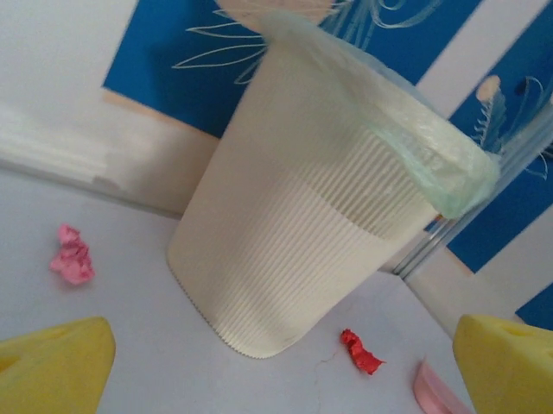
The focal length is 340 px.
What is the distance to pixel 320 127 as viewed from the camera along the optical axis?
0.27m

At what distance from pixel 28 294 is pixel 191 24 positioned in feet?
1.06

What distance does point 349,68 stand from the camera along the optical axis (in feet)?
0.82

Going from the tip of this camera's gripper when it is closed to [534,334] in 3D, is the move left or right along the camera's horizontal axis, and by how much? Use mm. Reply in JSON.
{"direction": "right", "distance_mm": 58}

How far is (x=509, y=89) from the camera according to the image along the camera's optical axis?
26.02 inches

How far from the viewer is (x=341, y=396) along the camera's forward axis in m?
0.41

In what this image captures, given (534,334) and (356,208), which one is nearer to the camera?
(534,334)

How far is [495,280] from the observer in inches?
30.15

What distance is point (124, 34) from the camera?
0.37 metres

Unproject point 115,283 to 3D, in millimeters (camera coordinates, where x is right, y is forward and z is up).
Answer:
(-166, 347, -79)

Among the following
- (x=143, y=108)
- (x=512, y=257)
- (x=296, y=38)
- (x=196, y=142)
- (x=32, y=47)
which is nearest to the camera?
(x=296, y=38)

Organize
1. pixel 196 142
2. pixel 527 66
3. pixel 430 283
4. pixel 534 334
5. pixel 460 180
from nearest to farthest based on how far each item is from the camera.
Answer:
1. pixel 534 334
2. pixel 460 180
3. pixel 196 142
4. pixel 527 66
5. pixel 430 283

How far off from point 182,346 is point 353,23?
457 mm

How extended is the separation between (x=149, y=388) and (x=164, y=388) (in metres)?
0.01

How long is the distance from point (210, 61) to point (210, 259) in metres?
0.24

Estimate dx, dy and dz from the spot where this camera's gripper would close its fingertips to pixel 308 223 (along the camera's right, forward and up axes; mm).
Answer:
(26, 202, 20)

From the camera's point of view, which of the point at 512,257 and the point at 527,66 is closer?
the point at 527,66

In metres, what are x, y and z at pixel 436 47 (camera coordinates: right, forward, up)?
(0.255, 0.537, 0.255)

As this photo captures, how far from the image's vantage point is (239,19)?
40.6 centimetres

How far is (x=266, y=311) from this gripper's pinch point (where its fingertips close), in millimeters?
256

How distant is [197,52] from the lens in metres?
0.41

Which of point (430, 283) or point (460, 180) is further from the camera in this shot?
point (430, 283)

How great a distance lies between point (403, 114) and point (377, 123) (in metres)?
0.02

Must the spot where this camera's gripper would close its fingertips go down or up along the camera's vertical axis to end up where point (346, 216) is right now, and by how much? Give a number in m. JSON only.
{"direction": "up", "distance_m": 0.027}

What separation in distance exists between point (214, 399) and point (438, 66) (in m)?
0.58

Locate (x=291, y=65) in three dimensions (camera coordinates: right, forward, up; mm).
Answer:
(12, 286, 120)

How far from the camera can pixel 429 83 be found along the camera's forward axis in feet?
1.89
